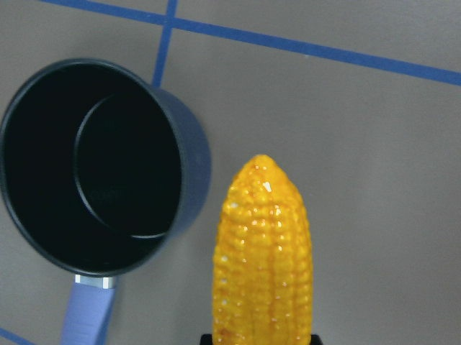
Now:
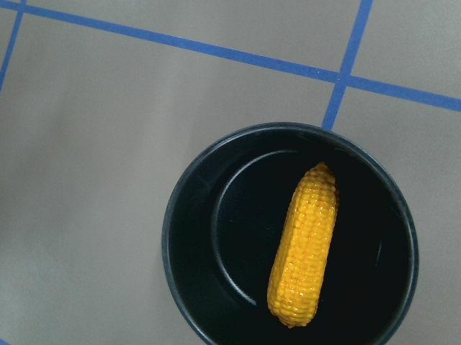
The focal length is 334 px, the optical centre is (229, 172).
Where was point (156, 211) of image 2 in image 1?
hidden
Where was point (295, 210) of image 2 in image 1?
moved
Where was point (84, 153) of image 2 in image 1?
out of view
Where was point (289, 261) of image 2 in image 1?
moved
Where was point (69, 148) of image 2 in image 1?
out of view
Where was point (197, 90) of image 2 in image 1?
[55, 40]
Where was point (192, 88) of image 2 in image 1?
[50, 38]
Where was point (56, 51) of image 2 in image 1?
out of view
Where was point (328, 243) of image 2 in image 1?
moved
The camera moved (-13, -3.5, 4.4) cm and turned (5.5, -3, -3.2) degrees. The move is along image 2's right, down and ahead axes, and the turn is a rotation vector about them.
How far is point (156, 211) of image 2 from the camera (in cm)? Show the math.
Match in image 1: hidden, so can't triangulate
Estimated depth ~ 34.7 cm
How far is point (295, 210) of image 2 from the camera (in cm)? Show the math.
Match in image 1: it moved, so can't triangulate
Estimated depth ~ 26.2 cm
